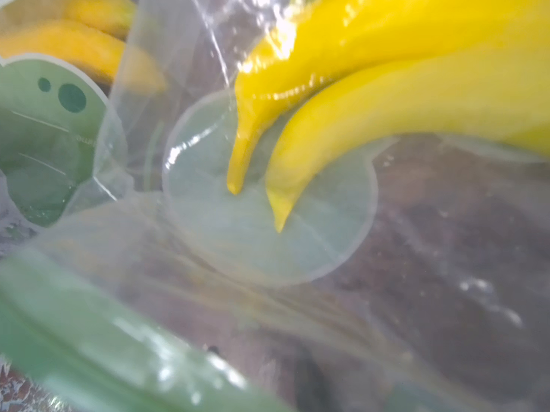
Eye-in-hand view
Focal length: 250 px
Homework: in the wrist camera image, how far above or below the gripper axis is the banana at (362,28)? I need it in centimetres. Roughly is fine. up by 11 cm
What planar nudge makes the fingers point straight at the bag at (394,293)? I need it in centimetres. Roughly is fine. right by 7 cm; up by 0 cm
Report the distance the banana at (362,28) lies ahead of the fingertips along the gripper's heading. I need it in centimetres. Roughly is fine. 7 cm
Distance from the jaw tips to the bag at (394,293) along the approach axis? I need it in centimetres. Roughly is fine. 3 cm
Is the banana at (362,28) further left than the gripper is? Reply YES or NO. NO
